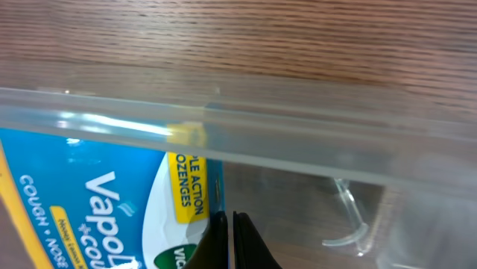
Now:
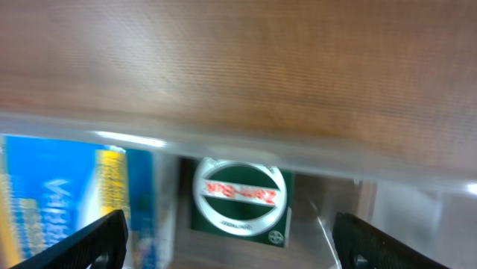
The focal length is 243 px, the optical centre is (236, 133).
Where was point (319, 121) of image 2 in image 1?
[348, 66]
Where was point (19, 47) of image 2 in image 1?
out of view
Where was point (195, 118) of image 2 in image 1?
[186, 68]
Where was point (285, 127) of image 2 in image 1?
[301, 75]
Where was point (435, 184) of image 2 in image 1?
out of view
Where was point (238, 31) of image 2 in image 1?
out of view
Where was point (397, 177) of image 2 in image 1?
[449, 138]
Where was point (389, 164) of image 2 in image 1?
[440, 121]
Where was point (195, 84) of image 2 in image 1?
[182, 21]
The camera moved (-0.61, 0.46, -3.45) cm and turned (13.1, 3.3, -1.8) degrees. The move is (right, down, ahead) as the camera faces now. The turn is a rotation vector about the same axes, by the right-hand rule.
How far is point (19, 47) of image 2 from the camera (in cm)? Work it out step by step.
In image 1: out of view, so can't triangulate
Depth ≈ 19.5 cm
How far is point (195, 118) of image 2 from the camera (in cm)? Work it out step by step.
In image 1: (186, 68)
Lens distortion: small
Corrected for the turn = (186, 68) rotated by (-13.1, -3.3, 1.8) degrees = (174, 123)
Parallax in x = 174 - 195 = -21 px
Pixels from centre = 174 - 236 = -62 px
Depth = (focal length · move right - pixels from centre · move ahead) / parallax = (243 · (-0.61) - (-62) · (-3.45)) / (-21) = (-148.23 - 213.9) / (-21) = -362.13 / (-21) = 17.2 cm
